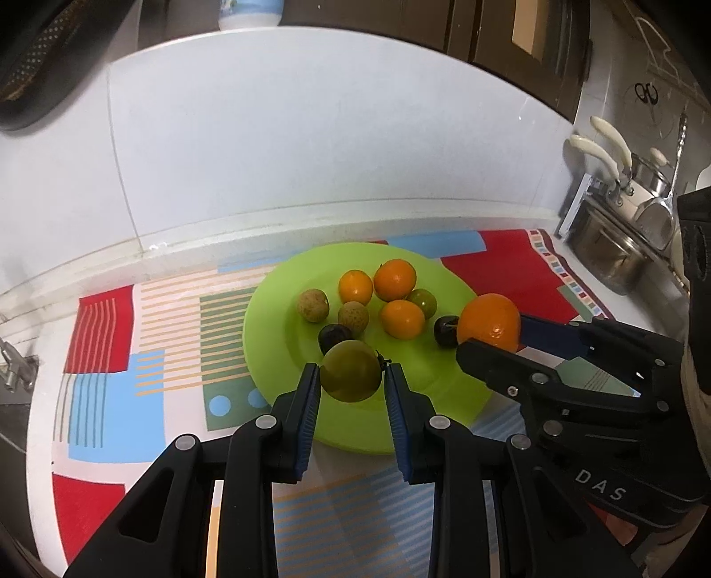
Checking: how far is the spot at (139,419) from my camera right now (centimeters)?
15.0
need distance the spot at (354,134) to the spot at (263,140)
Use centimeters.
8.8
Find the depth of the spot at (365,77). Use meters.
0.190
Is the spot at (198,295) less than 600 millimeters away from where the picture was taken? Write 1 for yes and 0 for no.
1
